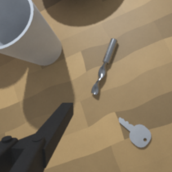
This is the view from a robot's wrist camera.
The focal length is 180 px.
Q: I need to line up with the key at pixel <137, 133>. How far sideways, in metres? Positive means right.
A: +0.017
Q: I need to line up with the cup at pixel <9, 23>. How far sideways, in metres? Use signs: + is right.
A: -0.144
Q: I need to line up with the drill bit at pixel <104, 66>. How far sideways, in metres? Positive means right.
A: -0.024
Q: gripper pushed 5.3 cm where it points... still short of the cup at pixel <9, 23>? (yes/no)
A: yes
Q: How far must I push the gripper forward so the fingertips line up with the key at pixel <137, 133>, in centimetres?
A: 6.4
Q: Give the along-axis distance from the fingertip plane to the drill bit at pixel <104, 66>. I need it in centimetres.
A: 10.1
